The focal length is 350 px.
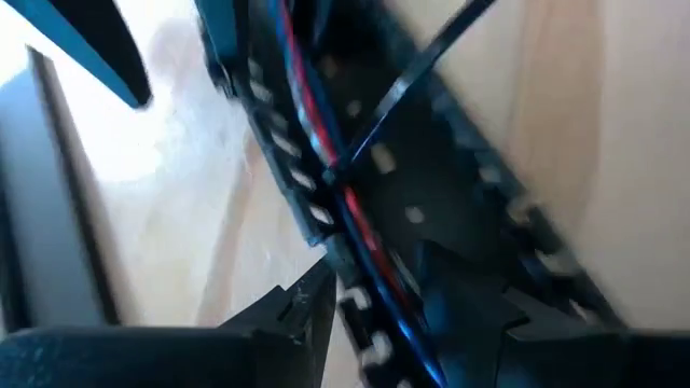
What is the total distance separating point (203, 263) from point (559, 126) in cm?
14.2

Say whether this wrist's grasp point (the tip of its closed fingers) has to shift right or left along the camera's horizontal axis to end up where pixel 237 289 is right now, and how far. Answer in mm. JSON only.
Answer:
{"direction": "left", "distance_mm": 52}

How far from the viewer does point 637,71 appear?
0.384ft

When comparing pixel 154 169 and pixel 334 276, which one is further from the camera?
pixel 154 169

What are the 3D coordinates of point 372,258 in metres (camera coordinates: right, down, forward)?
(0.007, 0.018, 0.103)

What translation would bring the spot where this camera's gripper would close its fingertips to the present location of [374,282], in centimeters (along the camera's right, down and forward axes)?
(-0.2, 0.6, -0.9)

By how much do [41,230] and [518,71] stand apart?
0.734 ft

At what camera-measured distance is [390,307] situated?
3.86 inches

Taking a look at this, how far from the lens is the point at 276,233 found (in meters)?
0.14

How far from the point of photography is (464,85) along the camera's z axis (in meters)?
0.13

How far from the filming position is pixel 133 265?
5.86 inches

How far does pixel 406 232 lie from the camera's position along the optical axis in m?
0.11

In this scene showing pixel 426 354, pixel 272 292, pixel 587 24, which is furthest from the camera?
pixel 587 24

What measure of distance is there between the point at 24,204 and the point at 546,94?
0.24m

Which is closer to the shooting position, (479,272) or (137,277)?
(479,272)

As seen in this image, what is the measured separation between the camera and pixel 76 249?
0.521 feet

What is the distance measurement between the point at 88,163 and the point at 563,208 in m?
0.21

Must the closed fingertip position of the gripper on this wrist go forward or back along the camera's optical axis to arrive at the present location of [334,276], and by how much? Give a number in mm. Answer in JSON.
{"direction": "back", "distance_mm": 30}

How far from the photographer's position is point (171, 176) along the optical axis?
156mm

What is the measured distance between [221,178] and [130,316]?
0.07 metres

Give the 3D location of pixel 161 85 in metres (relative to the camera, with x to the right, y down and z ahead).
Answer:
(-0.093, -0.056, 0.174)

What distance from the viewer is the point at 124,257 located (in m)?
0.15

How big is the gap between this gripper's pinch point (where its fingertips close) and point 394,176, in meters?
0.03

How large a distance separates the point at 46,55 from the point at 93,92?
0.173 ft

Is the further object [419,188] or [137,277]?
[137,277]

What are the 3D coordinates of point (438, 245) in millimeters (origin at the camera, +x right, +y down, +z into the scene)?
(26, 14, 101)

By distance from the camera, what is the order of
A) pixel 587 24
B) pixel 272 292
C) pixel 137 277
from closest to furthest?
pixel 272 292, pixel 587 24, pixel 137 277
